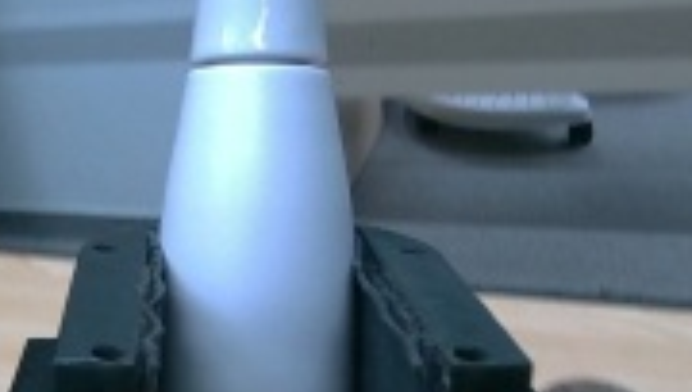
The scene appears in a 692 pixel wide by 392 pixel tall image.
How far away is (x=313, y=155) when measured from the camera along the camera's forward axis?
97 mm

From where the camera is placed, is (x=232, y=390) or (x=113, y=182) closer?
(x=232, y=390)

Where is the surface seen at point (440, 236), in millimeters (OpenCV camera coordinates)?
(159, 74, 1546)

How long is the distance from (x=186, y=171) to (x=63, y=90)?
5.026ft

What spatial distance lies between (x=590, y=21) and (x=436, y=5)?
214mm

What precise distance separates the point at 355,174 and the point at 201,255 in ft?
5.53

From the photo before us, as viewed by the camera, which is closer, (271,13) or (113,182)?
(271,13)

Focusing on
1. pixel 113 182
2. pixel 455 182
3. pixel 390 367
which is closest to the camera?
pixel 390 367

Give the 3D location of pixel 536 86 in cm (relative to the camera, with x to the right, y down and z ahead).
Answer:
(27.7, -16.3, 135.2)

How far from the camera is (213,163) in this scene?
0.309ft

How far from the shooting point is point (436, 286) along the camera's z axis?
0.09 metres

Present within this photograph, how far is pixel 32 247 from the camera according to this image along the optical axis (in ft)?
5.28

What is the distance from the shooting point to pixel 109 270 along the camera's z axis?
89 mm

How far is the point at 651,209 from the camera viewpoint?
5.142 feet

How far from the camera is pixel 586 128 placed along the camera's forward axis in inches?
70.30

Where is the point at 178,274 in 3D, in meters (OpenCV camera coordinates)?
(-0.019, 0.009, 0.093)

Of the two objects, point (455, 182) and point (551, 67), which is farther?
point (455, 182)

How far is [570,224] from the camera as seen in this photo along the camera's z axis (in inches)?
60.67

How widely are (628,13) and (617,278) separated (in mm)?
404

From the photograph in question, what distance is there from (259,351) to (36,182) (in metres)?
1.68

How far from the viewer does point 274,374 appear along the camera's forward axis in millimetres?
92

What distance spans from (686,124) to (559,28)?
64.6cm

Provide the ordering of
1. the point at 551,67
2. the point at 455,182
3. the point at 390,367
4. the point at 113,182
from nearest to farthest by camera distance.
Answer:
the point at 390,367 → the point at 551,67 → the point at 113,182 → the point at 455,182
